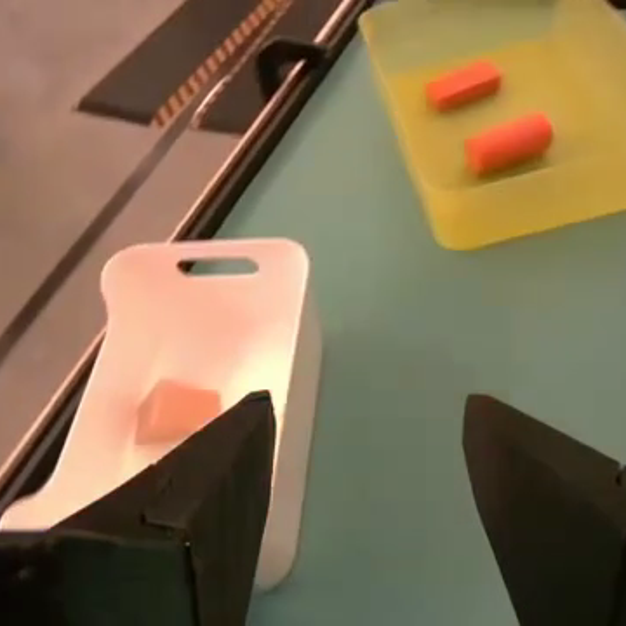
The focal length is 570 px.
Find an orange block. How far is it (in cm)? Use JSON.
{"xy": [472, 84], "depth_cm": 49.0}
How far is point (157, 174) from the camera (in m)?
1.986
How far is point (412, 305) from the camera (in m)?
0.394
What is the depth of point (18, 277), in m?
1.835
